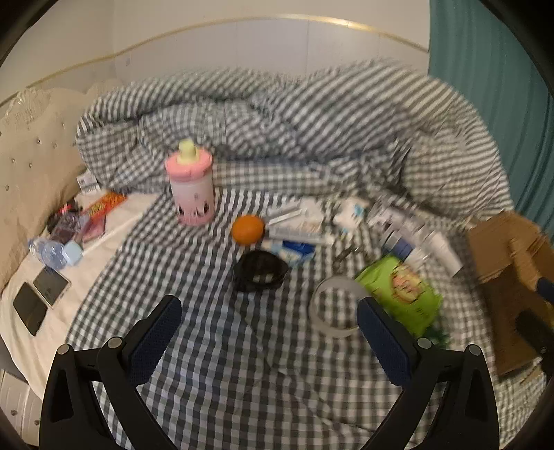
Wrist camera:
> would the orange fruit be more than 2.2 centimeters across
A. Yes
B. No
A
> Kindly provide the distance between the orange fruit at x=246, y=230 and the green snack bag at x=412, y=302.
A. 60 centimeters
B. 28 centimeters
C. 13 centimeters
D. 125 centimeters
B
